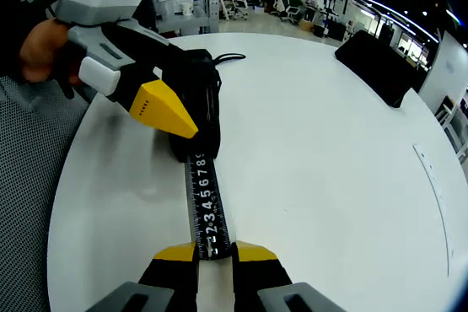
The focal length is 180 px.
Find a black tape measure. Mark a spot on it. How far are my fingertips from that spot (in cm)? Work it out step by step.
Where the fingertips would meet: at (215, 240), depth ≈ 12.5 cm
Black tape measure: at (206, 209), depth ≈ 12.8 cm
Ahead = object depth − fingertip depth = 12.8 − 12.5 = 0.3 cm
Right of the fingertips ≈ -0.7 cm
Down from the fingertips ≈ -2.5 cm
Distance = √(ahead² + right² + down²) = √(0.3² + (-0.7)² + (-2.5)²) = 2.6 cm
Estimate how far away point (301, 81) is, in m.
0.26
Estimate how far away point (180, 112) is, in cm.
11.9
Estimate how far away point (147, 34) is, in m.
0.15
